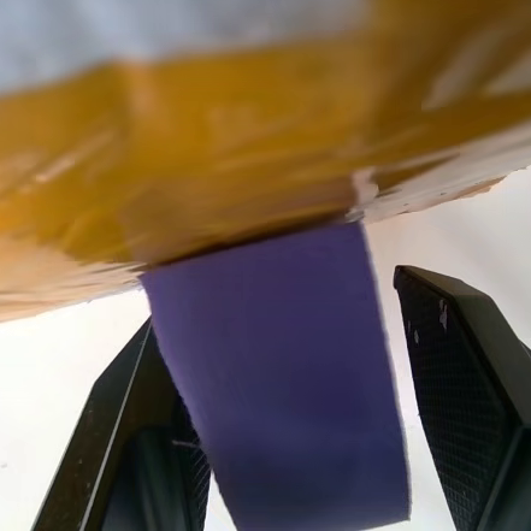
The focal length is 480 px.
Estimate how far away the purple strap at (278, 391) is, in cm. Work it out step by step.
True span ≈ 2.8 cm
Edge pixels: (189, 411), (391, 367)
Span in pixels = √((391 − 189)² + (411 − 367)²) = 207 px
Depth = focal length × true span ÷ span in pixels = 480 × 2.8 ÷ 207 = 6.5 cm
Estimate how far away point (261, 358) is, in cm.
6.3
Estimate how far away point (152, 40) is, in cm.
3.5
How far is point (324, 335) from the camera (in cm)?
6.3
